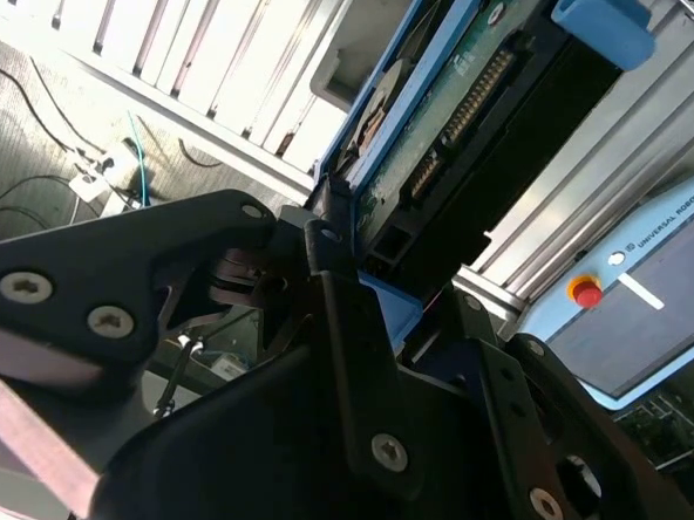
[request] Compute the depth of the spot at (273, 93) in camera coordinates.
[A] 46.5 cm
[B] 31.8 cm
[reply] A
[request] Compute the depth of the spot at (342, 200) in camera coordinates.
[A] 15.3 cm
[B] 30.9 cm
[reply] A
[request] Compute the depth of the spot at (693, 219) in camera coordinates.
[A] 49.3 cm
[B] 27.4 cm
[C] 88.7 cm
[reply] A
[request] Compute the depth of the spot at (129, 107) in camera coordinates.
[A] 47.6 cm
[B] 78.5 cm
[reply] A
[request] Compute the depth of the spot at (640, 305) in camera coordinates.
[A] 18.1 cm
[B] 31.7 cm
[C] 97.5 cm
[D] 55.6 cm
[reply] D
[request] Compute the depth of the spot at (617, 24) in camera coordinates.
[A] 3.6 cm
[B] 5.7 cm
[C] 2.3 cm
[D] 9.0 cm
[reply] D
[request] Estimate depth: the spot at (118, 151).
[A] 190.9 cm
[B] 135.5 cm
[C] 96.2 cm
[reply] B
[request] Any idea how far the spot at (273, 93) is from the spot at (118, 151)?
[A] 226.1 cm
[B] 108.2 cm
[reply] B
